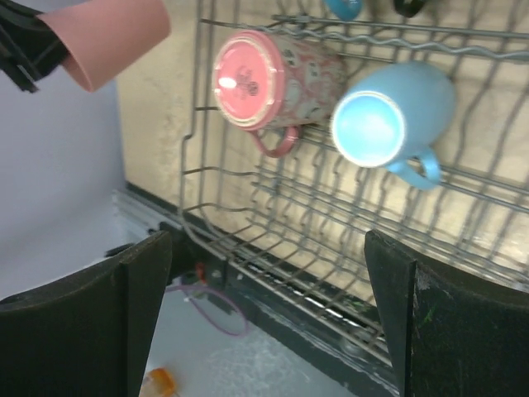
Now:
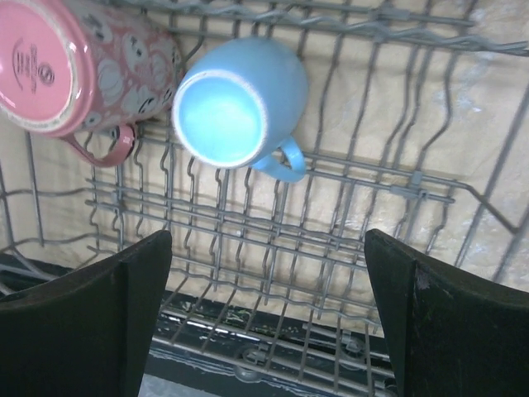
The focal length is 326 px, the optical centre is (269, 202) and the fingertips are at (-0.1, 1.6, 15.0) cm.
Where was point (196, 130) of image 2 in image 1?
[347, 136]
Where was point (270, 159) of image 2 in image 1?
[404, 166]
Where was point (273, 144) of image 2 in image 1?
[408, 152]
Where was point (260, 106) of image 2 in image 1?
[401, 121]
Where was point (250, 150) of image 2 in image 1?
[386, 156]
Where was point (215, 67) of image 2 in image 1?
[371, 88]
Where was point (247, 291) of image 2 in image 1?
[365, 283]
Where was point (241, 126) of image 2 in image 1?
[383, 135]
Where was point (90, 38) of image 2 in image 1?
[285, 65]
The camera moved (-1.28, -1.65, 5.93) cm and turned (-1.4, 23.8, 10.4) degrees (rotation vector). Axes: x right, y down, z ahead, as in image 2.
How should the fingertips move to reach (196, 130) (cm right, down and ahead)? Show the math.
Same point in image 1: (347, 136)
Lens distortion: small
With the camera's turn undone = (347, 136) rotated by (1.4, -23.8, -10.4) degrees = (196, 127)
Shift in y = 127 − 130 = -3 px, too small to triangulate
Depth by eye ≈ 19.0 cm
Right of the camera = (x − centre x) × depth / focal length = (196 − 269) × 19.0 / 326 = -4.3 cm
Down from the camera = (y − centre y) × depth / focal length = (130 − 202) × 19.0 / 326 = -4.2 cm
Offset = (right, down, depth) − fingertips = (-4.3, -4.2, 19.0) − (-0.1, 1.6, 15.0) = (-4.2, -5.8, 4.0) cm
Between the fingers? no
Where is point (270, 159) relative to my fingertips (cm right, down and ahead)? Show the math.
Same point in image 1: (404, 166)
Lens distortion: small
With the camera's turn undone = (404, 166) rotated by (1.4, -23.8, -10.4) degrees = (254, 150)
Shift in x = 254 − 270 = -16 px
Pixels from centre = 254 − 269 = -15 px
Depth = (focal length × move right − pixels from centre × move ahead) / shift = (326 × (-1.28) − (-15) × 5.93) / (-16) = (-417.28 − (-88.95)) / (-16) = -328.33 / (-16) = 20.5 cm
Right of the camera = (x − centre x) × depth / focal length = (270 − 269) × 20.5 / 326 = 0.1 cm
Down from the camera = (y − centre y) × depth / focal length = (159 − 202) × 20.5 / 326 = -2.7 cm
Offset = (right, down, depth) − fingertips = (0.1, -2.7, 20.5) − (-0.1, 1.6, 15.0) = (0.2, -4.3, 5.5) cm
Between the fingers? no
